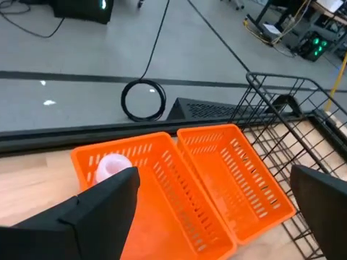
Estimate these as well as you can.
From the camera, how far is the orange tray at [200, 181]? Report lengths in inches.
11.0 in or so.
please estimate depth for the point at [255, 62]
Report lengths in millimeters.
I'd estimate 3011 mm.
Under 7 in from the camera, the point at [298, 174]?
yes
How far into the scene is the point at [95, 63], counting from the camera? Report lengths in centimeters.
Its depth is about 181.0 cm.
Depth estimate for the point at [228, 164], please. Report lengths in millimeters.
It's about 378 mm away.
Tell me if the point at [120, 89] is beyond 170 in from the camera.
no
